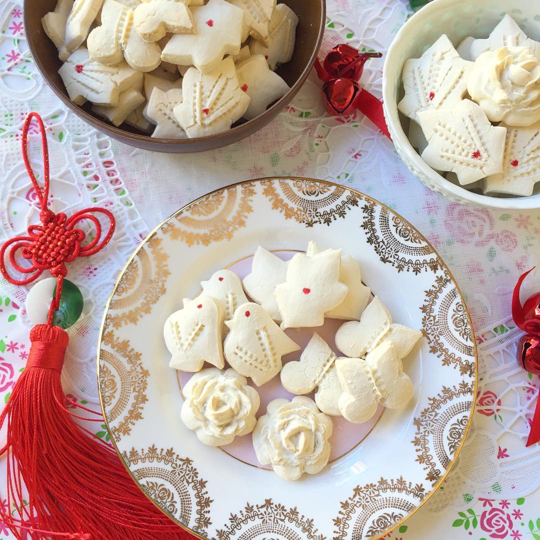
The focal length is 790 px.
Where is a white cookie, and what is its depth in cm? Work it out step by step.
Position in the image: (434, 79)
Edges: (405, 115), (457, 51)
Apparent span = √((457 - 405)² + (115 - 51)²) = 82 px
Physical span ≈ 3.8 cm
Depth = focal length × physical span / apparent span = 790 × 3.8 / 82 = 36.6 cm
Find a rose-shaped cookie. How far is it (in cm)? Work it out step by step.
Position in the image: (292, 438)
Edges: (290, 401), (297, 479)
Apparent span = √((297 - 290)² + (479 - 401)²) = 78 px
Physical span ≈ 3.6 cm
Depth = focal length × physical span / apparent span = 790 × 3.6 / 78 = 36.5 cm
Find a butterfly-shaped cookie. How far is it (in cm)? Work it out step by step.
Position in the image: (372, 383)
Edges: (339, 409), (400, 360)
Apparent span = √((400 - 339)² + (409 - 360)²) = 78 px
Physical span ≈ 3.6 cm
Depth = focal length × physical span / apparent span = 790 × 3.6 / 78 = 36.5 cm
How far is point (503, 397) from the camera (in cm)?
39.8
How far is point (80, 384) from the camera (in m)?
0.39
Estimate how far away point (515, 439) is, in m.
0.40
